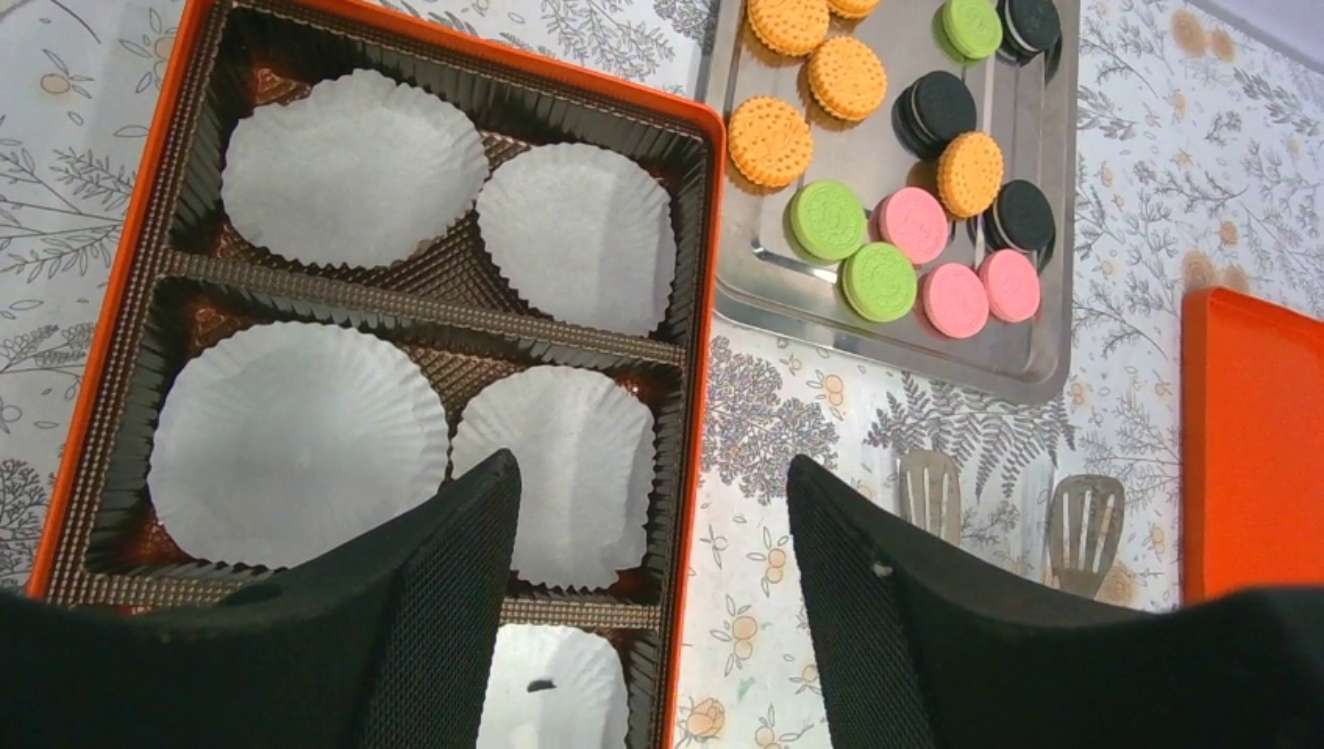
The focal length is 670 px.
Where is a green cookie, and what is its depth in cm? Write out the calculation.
Position in the image: (829, 225)
Opposite edges: (827, 180), (827, 259)
Span in the image = 259 - 180 = 79 px
Physical span ≈ 4.5 cm
Distance = focal length × physical span / span in the image = 670 × 4.5 / 79 = 38.2 cm
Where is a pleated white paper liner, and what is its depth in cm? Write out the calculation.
Position in the image: (356, 163)
Opposite edges: (232, 222), (472, 126)
Span in the image = √((472 - 232)² + (222 - 126)²) = 258 px
Physical span ≈ 10.3 cm
Distance = focal length × physical span / span in the image = 670 × 10.3 / 258 = 26.7 cm
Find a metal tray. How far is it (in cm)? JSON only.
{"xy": [779, 295], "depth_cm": 35.3}
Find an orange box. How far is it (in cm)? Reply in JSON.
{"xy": [200, 284], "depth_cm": 22.6}
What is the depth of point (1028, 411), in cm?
40.4
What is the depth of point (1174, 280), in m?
0.47
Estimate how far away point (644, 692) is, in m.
0.26
